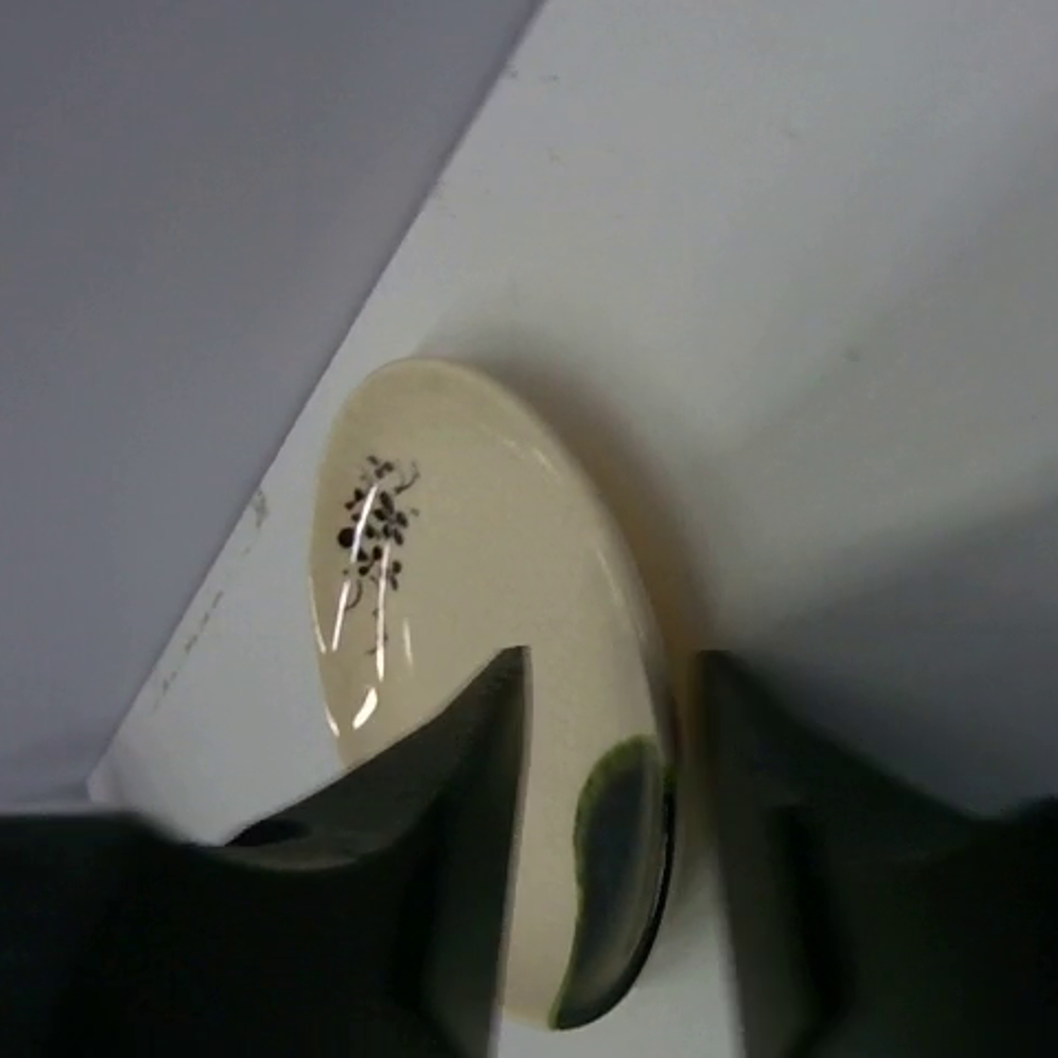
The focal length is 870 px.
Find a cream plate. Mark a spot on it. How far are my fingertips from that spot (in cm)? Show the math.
Where the fingertips would meet: pixel (611, 671), depth ≈ 14.9 cm
Cream plate: pixel (459, 552), depth ≈ 19.8 cm
Ahead = object depth − fingertip depth = 19.8 − 14.9 = 4.9 cm
Right of the fingertips ≈ -3.5 cm
Down from the fingertips ≈ -1.9 cm
Straight-line distance = √(ahead² + right² + down²) = √(4.9² + (-3.5)² + (-1.9)²) = 6.3 cm
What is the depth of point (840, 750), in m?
0.10
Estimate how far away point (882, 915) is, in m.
0.05
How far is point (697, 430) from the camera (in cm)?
14.4
